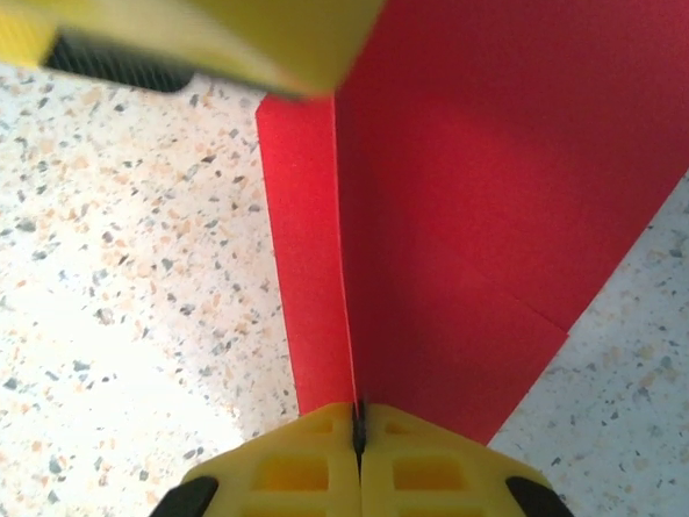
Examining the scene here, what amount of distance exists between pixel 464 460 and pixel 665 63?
110 mm

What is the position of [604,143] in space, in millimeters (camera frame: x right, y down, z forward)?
(66, -29, 112)

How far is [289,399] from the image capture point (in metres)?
0.114

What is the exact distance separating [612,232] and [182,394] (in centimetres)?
11.6

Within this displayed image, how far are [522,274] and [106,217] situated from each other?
0.105 meters

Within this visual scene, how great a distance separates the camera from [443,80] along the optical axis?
0.365 ft

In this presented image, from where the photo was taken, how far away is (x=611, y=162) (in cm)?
11.2

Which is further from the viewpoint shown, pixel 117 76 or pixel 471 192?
pixel 471 192

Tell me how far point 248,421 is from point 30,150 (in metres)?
0.088

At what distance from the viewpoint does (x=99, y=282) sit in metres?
0.115

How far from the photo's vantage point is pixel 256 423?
114 millimetres

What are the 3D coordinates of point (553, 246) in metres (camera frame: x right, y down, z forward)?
(0.052, -0.003, 0.112)

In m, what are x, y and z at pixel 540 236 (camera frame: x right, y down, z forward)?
(0.049, -0.006, 0.112)

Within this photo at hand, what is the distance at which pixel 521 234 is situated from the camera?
4.42 inches

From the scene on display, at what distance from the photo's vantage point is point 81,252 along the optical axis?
115 millimetres

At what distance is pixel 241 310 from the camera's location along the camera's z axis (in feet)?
0.375

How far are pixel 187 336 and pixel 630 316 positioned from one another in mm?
112

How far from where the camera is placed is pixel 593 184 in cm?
11.2

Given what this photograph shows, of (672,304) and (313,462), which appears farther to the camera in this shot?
(672,304)
